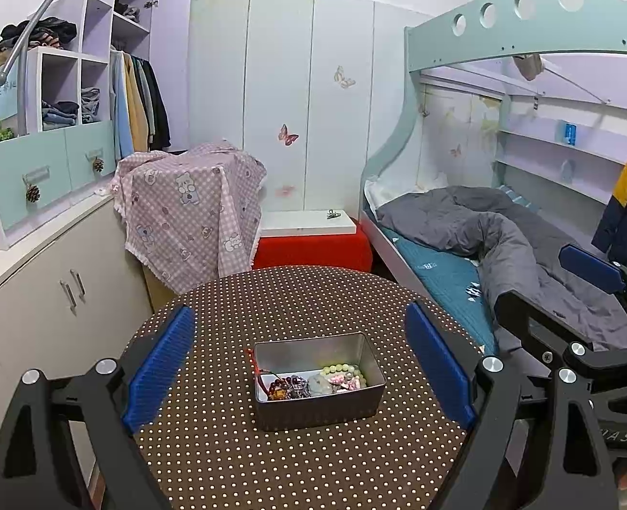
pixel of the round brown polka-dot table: (279, 477)
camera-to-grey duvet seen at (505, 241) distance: 988 millimeters.
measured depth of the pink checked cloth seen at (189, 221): 1110 millimeters.
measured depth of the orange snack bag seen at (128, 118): Can't see any orange snack bag.
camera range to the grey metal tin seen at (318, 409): 295 millimeters.
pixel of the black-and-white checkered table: No black-and-white checkered table visible.
